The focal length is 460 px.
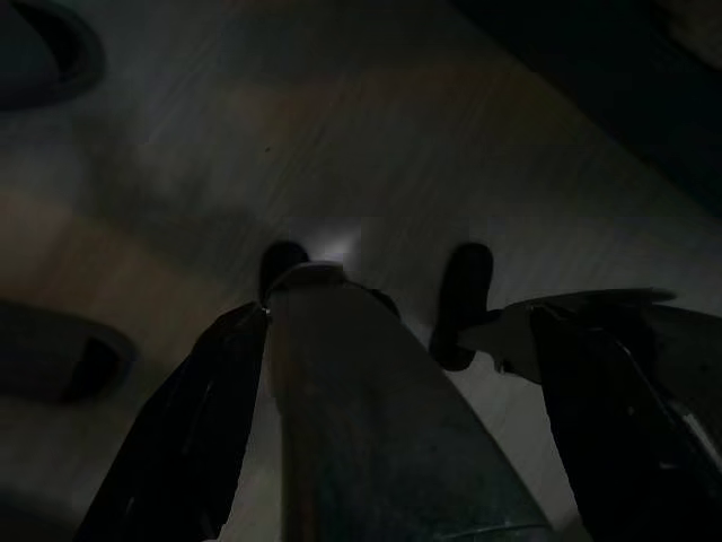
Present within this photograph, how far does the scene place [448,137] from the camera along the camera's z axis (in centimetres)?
60.7

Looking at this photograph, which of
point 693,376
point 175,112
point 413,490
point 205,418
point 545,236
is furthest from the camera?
point 545,236

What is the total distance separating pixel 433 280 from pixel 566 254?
0.213 metres

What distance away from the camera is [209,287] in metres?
0.554

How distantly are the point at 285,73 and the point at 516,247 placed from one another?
15.15 inches

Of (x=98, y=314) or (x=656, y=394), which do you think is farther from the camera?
(x=98, y=314)

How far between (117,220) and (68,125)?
112 millimetres

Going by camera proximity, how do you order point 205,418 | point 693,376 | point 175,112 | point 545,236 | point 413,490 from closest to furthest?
point 205,418 → point 413,490 → point 693,376 → point 175,112 → point 545,236

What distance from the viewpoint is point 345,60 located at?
564mm

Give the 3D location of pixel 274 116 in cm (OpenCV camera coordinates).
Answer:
(-10.8, -18.3, 54.9)

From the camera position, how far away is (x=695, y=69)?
1.518ft

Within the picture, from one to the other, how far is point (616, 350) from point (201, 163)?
0.527 m

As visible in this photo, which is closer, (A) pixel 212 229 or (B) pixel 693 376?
(B) pixel 693 376

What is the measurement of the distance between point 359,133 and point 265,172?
0.416ft

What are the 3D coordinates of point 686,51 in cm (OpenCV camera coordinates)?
(31.7, -21.5, 45.0)

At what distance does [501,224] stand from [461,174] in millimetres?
92

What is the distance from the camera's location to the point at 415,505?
0.369 feet

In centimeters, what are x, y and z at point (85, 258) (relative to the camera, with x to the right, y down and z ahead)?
(-31.7, -1.3, 51.7)

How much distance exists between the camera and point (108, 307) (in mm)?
529

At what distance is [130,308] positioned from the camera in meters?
0.535

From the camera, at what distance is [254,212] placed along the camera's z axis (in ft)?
1.826

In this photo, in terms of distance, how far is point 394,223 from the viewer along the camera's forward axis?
604mm

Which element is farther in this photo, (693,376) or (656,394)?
(693,376)
